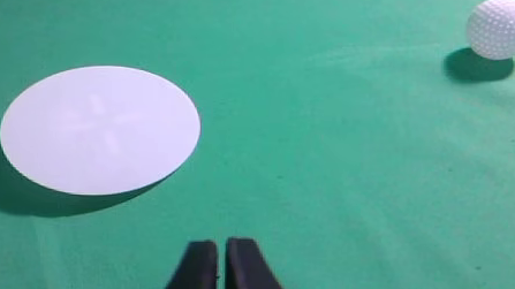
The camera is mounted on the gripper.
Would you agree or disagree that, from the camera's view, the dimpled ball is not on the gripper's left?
Agree.
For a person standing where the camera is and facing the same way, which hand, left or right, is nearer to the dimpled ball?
Right.
